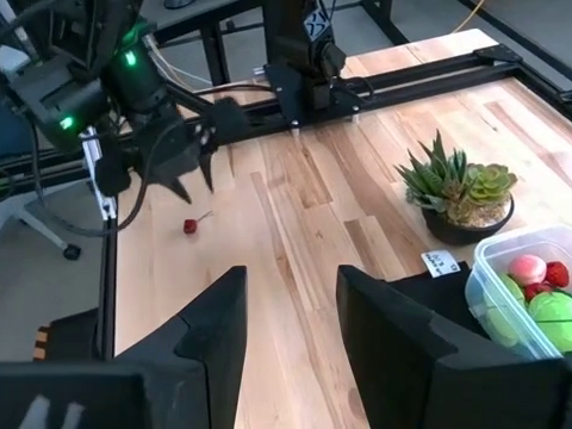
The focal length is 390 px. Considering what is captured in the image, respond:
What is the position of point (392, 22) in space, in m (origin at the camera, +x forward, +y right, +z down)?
(2.716, 0.732, -1.333)

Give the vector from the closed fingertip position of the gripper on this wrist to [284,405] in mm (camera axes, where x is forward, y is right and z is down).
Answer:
(281, -6, 175)

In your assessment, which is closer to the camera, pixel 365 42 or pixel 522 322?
pixel 522 322

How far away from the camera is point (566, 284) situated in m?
0.417

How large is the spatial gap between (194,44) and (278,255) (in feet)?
8.410

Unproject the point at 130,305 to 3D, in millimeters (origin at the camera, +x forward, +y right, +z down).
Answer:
(471, -195, 114)

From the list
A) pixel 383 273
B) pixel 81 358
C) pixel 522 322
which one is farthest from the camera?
pixel 81 358

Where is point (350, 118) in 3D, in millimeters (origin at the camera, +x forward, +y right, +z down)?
(683, 112, -167)

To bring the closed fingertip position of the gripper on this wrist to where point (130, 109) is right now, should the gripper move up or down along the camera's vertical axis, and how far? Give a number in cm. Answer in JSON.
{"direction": "up", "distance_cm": 11.9}

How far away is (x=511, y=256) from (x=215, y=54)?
4.892 feet

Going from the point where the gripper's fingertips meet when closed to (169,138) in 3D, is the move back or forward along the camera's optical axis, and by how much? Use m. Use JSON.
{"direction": "forward", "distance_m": 0.265}

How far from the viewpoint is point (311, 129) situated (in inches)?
26.44

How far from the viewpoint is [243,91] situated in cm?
76.1

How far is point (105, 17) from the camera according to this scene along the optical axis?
29.8cm

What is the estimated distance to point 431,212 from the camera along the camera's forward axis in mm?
470

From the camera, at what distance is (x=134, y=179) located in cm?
62.1

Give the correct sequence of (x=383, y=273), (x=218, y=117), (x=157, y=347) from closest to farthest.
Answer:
1. (x=157, y=347)
2. (x=218, y=117)
3. (x=383, y=273)

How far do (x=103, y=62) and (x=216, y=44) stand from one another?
4.582 feet

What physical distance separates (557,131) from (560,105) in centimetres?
5.9

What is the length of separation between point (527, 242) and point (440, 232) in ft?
0.307

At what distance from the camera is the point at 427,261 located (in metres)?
0.486

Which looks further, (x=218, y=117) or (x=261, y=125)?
(x=261, y=125)

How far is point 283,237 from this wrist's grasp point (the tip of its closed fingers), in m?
0.419

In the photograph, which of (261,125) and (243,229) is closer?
(243,229)

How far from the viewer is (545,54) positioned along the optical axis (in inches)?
91.32

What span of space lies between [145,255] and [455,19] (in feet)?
9.600

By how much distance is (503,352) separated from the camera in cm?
6.3
